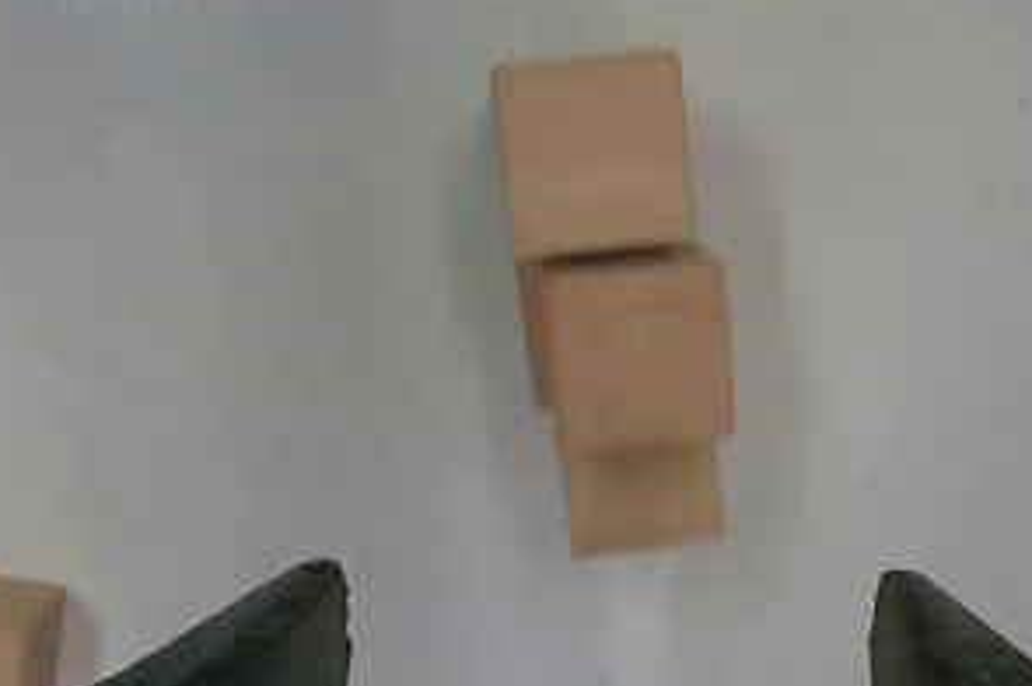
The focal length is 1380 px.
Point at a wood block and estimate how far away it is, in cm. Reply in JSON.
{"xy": [592, 134], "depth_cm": 21.1}
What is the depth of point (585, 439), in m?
0.223
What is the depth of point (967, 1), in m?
0.312
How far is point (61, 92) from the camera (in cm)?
30.0
